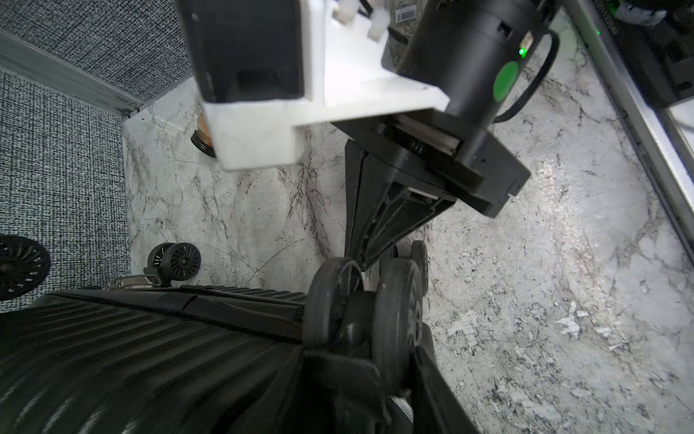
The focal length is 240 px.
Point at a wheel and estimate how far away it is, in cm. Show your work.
Position in the image: (336, 282)
Opposite edges: (303, 342), (352, 260)
Size in pixels = √((352 - 303)² + (342 - 260)²) = 96 px
True size ≈ 3.4 cm
Depth = focal length × true size / size in pixels = 240 × 3.4 / 96 = 8.5 cm
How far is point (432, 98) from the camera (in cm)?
9.4
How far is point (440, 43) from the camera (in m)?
0.100
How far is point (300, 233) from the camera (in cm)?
30.3
